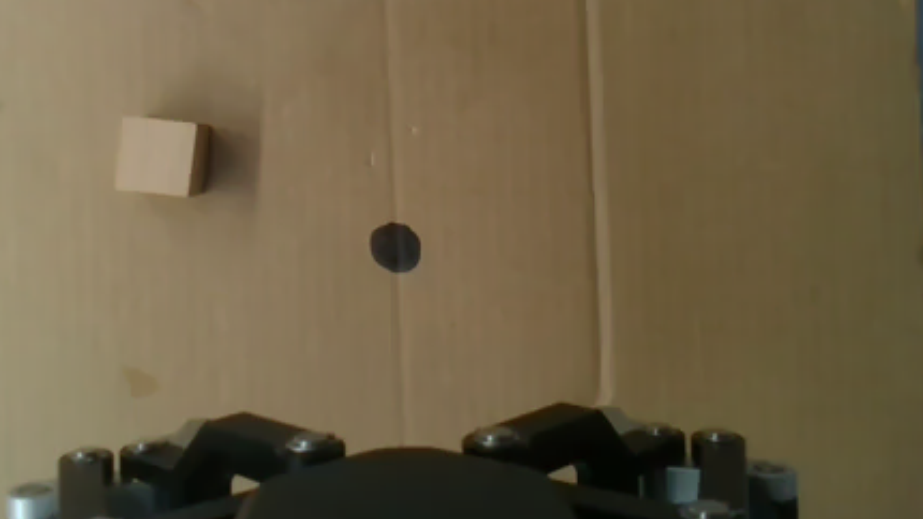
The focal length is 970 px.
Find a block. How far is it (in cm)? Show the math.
Location: (164, 146)
Endpoints: (118, 152), (206, 162)
Size in the image = sqrt((206 - 118)**2 + (162 - 152)**2) = 89 px
Physical size ~ 3.4 cm
Distance = focal length * physical size / size in the image = 970 * 3.4 / 89 = 37.1 cm
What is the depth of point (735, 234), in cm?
41.6
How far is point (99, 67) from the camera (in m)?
0.41
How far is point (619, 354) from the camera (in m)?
0.41
